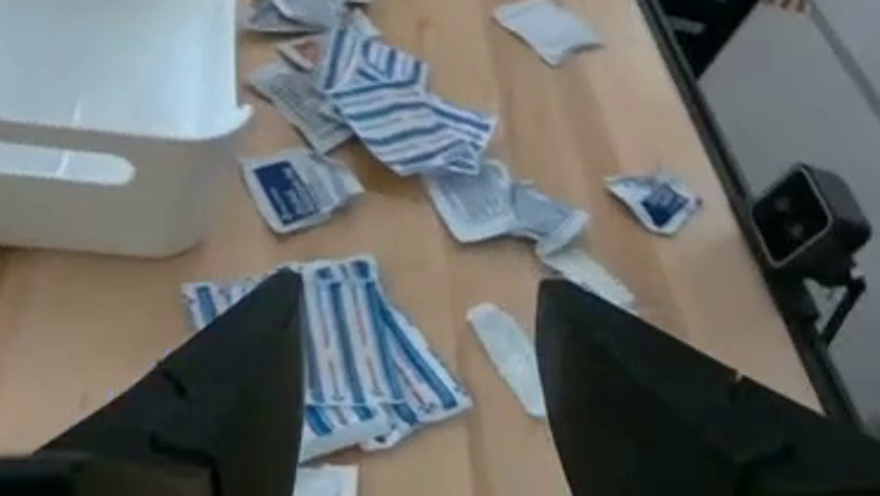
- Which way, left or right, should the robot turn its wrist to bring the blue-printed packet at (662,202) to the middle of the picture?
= right
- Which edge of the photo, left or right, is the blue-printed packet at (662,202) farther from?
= left
